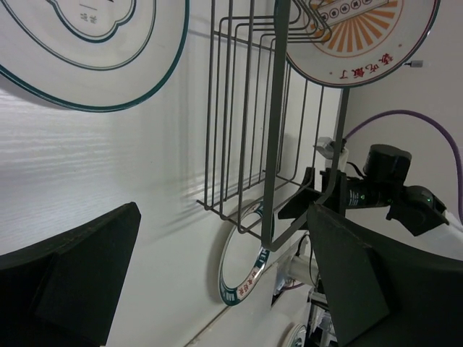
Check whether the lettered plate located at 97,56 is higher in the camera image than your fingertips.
Yes

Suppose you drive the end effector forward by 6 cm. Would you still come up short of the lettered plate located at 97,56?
Yes

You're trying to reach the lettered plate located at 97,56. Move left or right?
Left

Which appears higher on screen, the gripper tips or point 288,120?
Point 288,120

